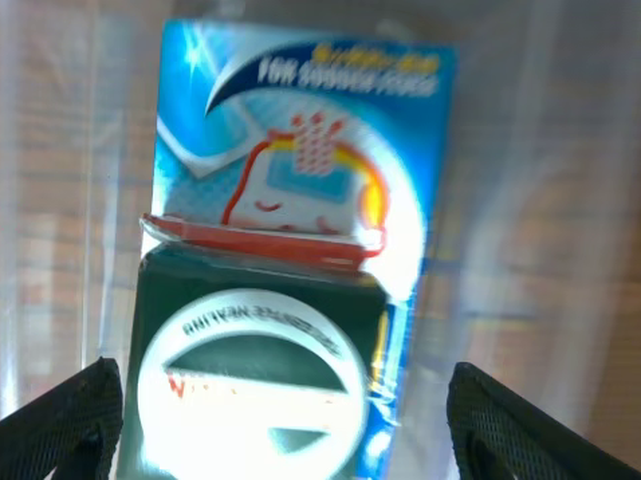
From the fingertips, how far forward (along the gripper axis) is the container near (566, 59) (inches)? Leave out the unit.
5.0
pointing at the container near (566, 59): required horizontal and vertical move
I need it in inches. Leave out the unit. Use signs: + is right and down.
4.7, -2.5
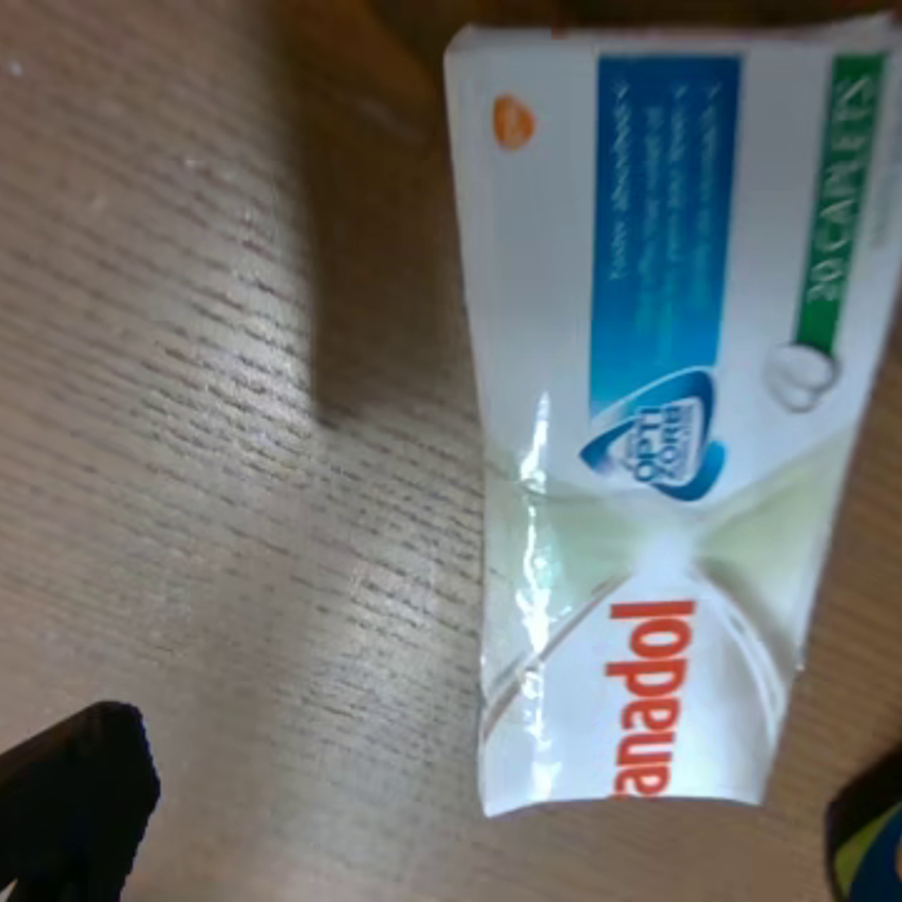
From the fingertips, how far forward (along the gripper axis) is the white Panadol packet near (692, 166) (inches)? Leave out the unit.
0.6
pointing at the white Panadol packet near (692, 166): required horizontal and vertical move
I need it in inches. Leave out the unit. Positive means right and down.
0.7, -2.4
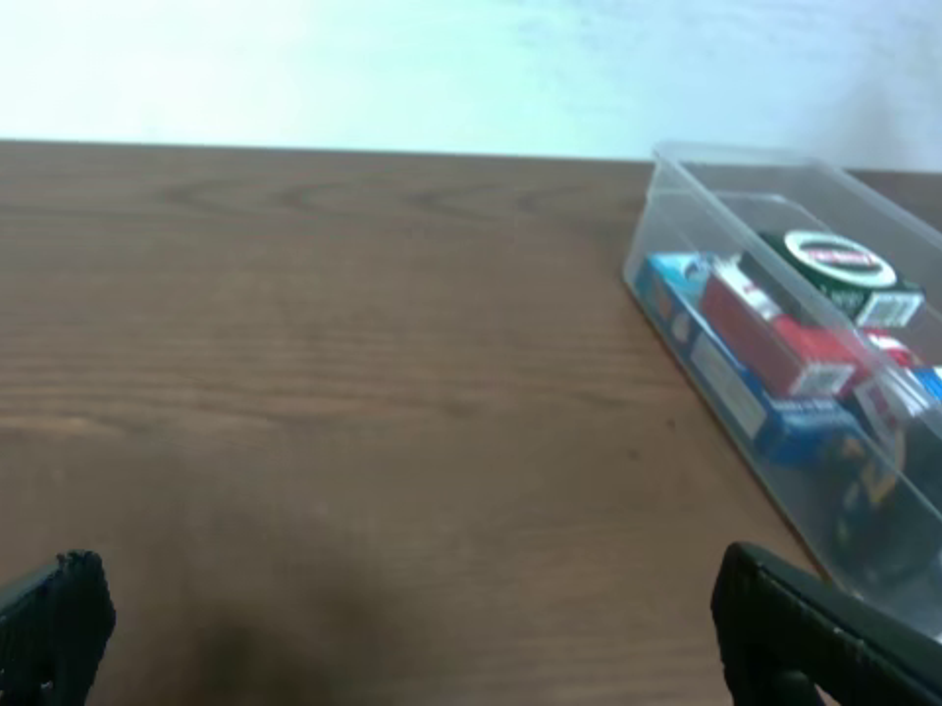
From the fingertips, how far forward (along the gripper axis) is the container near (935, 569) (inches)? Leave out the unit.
4.4
